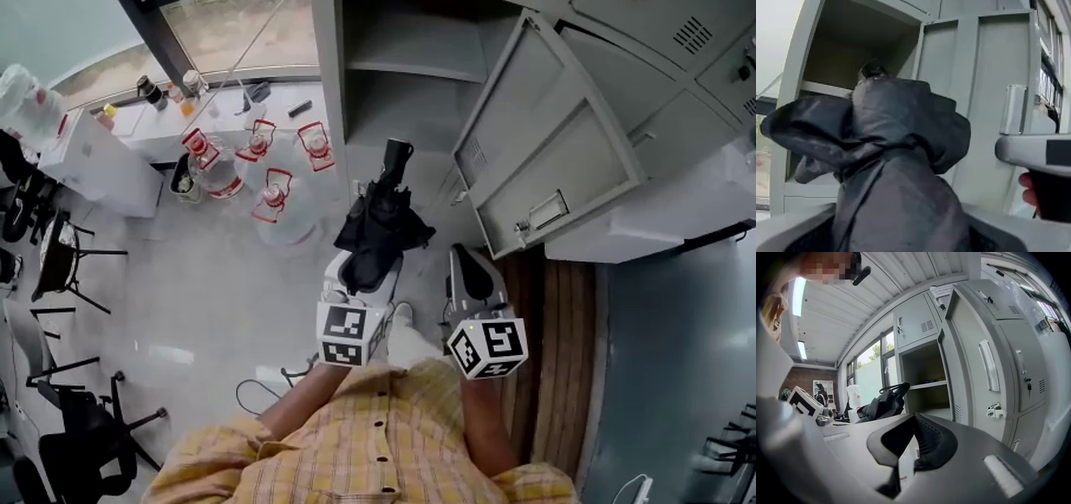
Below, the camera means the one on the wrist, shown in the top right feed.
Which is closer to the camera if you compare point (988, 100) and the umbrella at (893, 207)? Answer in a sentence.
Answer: For point (988, 100) versus the umbrella at (893, 207), closer to the camera is the umbrella at (893, 207).
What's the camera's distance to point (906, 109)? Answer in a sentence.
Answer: The camera sees point (906, 109) at a depth of 102 mm.
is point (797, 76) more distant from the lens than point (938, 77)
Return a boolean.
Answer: false
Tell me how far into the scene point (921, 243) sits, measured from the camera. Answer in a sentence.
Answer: The distance from the camera to point (921, 243) comes out to 69 mm.
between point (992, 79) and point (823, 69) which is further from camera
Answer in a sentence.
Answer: In this photo, of point (992, 79) and point (823, 69), the more distant one is point (823, 69).
